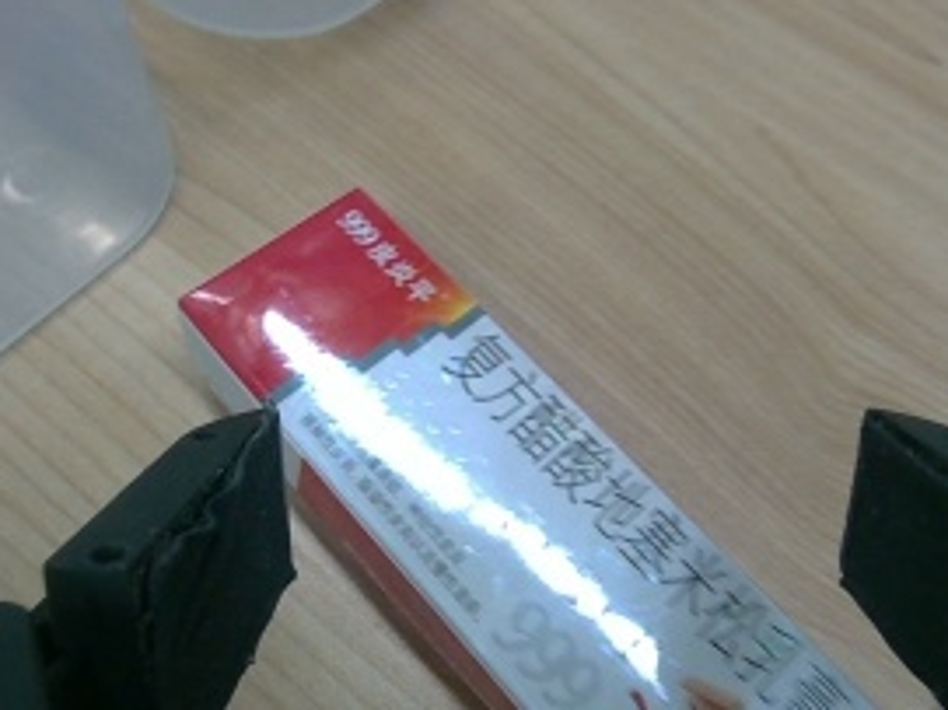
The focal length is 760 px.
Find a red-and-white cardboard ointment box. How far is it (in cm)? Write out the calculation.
Position in the image: (610, 631)
Opposite edges: (459, 671), (650, 481)
Size in pixels = √((650 - 459)² + (671 - 481)²) = 269 px
True size ≈ 4.2 cm
Distance from the camera = focal length · true size / size in pixels = 760 · 4.2 / 269 = 11.9 cm
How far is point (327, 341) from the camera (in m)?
0.127
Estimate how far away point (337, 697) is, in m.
0.128
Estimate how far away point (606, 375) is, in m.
0.157
